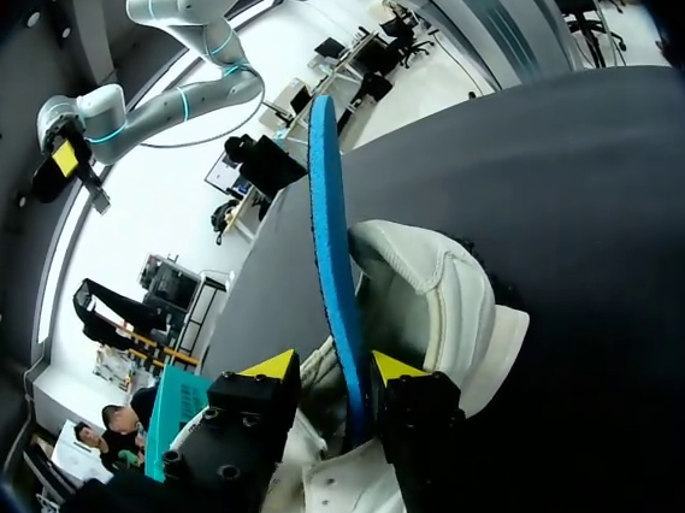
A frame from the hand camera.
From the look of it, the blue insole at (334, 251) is 0.3 feet from the camera.
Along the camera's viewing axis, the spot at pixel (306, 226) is 1.7 feet out.
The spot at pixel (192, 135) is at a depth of 8.0 feet.
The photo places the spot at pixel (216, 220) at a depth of 8.6 feet.
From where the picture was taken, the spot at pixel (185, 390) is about 1.4 feet away.
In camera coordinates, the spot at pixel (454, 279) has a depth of 0.3 feet.
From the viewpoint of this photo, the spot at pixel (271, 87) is 9.5 feet away.
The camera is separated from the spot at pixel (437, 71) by 6.9 feet.
